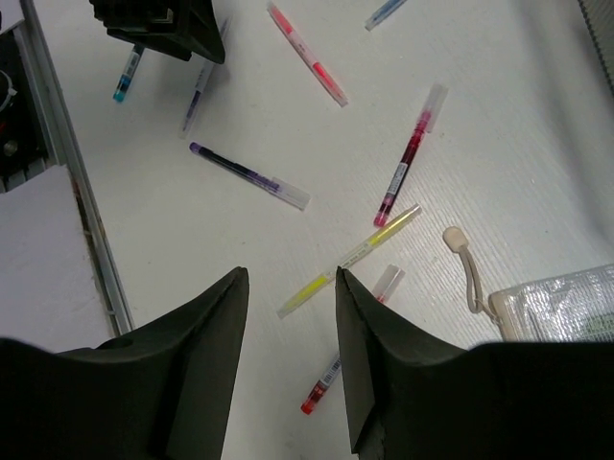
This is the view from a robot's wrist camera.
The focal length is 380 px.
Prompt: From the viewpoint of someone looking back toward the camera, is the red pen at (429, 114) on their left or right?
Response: Left

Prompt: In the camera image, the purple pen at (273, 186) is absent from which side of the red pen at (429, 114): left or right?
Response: Right

